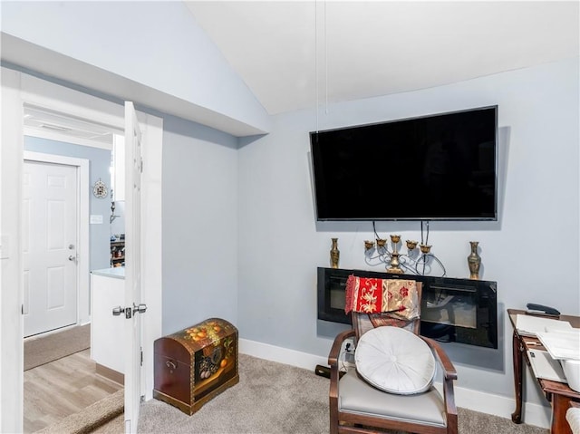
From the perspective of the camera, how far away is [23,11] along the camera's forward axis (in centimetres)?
140

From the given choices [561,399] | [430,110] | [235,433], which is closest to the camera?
[561,399]

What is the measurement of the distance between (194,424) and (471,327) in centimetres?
198

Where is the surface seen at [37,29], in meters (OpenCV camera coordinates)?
(-1.13, -0.84, 1.44)

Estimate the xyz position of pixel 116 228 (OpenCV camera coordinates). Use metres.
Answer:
(-2.70, 0.18, 5.01)

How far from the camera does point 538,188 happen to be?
2104mm

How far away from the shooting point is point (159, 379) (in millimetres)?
2426

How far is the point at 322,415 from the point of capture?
7.34 feet

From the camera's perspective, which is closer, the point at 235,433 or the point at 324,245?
the point at 235,433

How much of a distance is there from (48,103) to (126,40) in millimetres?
586

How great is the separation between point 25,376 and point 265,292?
2.16m

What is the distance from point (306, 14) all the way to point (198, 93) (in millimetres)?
891

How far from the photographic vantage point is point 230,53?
2438mm

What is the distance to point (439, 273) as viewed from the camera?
2406mm

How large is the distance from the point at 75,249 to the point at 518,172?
4.77 m

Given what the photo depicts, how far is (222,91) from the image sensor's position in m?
2.49

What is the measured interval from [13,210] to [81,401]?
1585 mm

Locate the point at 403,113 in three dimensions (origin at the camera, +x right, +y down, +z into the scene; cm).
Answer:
(90, -81, 254)

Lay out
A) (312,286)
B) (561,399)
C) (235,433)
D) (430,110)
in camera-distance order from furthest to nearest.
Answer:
(312,286) → (430,110) → (235,433) → (561,399)

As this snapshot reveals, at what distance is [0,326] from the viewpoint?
5.53 feet

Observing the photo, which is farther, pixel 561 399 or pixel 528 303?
pixel 528 303

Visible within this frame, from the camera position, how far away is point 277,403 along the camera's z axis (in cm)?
238

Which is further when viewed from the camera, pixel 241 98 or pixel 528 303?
pixel 241 98
